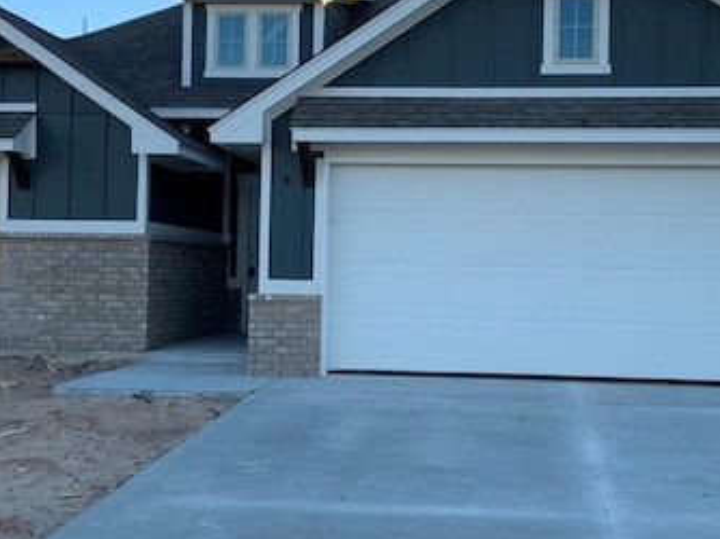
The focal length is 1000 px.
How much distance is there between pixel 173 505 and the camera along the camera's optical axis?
6.32m

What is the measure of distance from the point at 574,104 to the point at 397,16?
2282 mm

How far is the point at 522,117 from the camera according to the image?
11208 millimetres

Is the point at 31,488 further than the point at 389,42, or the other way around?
the point at 389,42

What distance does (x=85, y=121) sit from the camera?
46.3 ft

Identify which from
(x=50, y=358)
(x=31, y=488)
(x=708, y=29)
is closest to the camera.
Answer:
(x=31, y=488)

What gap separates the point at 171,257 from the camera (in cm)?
1486

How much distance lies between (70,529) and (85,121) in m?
9.24

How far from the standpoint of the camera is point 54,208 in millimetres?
14106

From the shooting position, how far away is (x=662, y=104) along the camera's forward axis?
11100 millimetres

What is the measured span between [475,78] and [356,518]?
677 cm

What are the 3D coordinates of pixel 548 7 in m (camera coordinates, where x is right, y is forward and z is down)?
(2.20, 11.44, -3.06)

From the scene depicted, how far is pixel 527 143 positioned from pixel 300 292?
3144 mm

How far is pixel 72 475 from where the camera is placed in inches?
298

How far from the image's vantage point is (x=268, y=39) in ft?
53.5

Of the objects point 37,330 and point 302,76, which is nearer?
point 302,76

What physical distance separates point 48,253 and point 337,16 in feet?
20.6

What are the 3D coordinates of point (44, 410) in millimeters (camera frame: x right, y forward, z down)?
(-3184, 10310, 1419)

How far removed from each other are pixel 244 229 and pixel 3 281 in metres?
4.20

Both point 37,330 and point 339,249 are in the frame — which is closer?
point 339,249

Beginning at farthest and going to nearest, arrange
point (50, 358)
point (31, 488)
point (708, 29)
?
point (50, 358) → point (708, 29) → point (31, 488)

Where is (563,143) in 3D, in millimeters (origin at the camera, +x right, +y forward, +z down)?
(2301, 11111, -1427)

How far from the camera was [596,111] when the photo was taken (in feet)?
36.6
